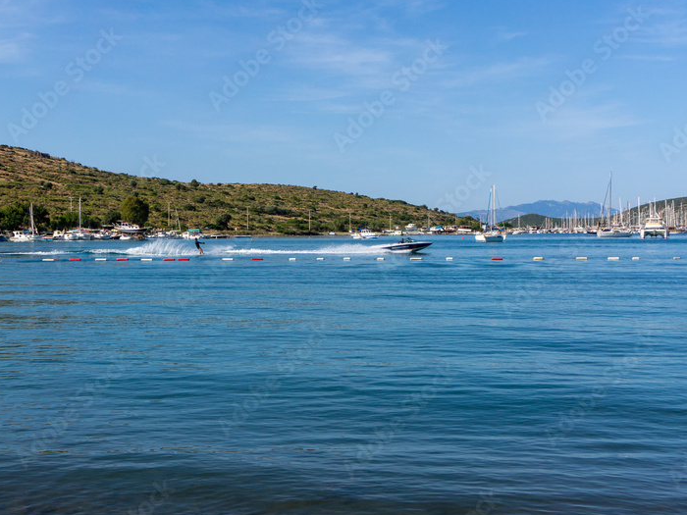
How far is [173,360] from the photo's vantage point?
21031 mm

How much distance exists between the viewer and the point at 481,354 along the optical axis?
2212cm

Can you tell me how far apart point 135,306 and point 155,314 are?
4.31 meters

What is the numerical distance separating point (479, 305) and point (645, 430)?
24253 mm

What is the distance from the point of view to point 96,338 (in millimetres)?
25498

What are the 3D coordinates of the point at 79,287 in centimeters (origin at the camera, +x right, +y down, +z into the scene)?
(-1727, 200, 4963)

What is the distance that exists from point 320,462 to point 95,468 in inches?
129

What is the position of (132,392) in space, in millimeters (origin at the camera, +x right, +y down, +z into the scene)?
(-4600, 2947, 16580)

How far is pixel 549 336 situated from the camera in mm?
26129

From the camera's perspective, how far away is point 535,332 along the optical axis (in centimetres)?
2736

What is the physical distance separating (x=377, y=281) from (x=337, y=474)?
153 ft

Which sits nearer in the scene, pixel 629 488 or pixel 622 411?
pixel 629 488

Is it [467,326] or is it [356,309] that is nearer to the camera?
[467,326]

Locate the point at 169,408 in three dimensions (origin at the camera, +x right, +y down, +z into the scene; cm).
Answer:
(-343, 298, 1505)

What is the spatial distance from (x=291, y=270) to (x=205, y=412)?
5798cm

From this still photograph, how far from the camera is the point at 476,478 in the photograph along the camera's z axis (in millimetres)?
10753

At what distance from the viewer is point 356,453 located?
472 inches

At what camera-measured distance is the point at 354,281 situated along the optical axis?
5737 centimetres

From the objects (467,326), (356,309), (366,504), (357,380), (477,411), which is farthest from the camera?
(356,309)

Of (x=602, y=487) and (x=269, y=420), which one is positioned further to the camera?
(x=269, y=420)

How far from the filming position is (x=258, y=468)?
11.1 m

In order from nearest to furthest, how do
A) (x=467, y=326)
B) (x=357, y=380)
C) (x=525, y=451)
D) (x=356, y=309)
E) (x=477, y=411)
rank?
1. (x=525, y=451)
2. (x=477, y=411)
3. (x=357, y=380)
4. (x=467, y=326)
5. (x=356, y=309)

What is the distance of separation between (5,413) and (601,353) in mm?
16021
